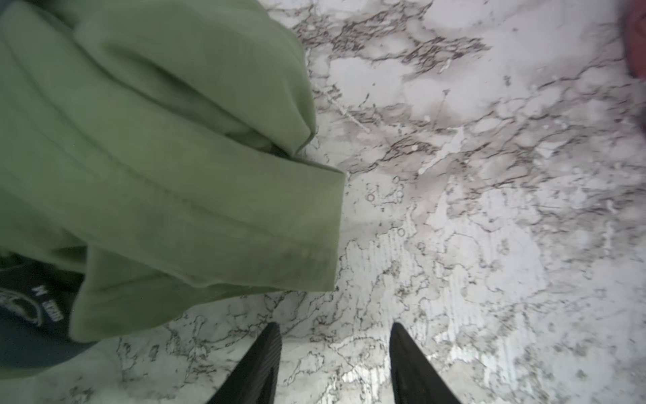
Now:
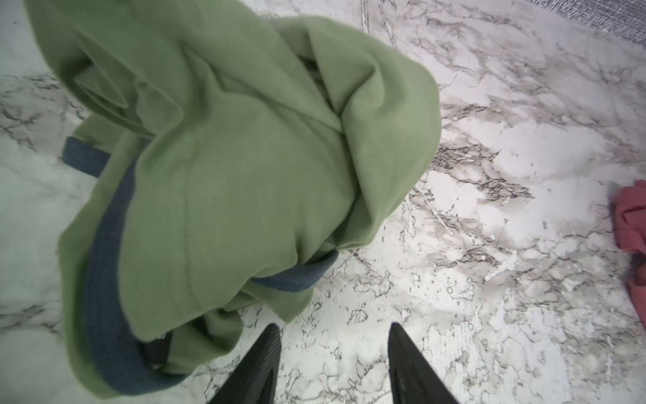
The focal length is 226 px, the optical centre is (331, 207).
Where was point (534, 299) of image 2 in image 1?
[491, 180]
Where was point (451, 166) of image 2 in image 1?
[362, 44]
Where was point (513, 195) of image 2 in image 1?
[456, 55]
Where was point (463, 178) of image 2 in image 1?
[380, 56]
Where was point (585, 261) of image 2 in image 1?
[574, 111]
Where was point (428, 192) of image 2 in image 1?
[332, 88]
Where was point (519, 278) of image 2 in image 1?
[468, 159]
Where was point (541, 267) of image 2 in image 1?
[501, 138]
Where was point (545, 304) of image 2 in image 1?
[509, 182]
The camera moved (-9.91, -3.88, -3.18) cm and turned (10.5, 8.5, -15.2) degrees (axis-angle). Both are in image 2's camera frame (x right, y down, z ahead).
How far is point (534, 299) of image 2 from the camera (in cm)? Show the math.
Match in image 1: (491, 180)
Lens distortion: small
Without the rotation = (491, 180) rotated by (-10.5, -8.5, 15.2) degrees = (443, 257)
Disparity in x = 443 - 534 = -91 px
Pixels from centre = 443 - 331 = 112 px
Depth = (focal length · move right - pixels from centre · move ahead) / disparity = (226 · (-9.91) - 112 · (-3.18)) / (-91) = (-2239.66 - (-356.16)) / (-91) = -1883.5 / (-91) = 20.7 cm
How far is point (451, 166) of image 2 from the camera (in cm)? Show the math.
Match in image 1: (362, 44)
Lens distortion: small, but non-square pixels can throw off triangulation
Depth by eye ≈ 22.9 cm
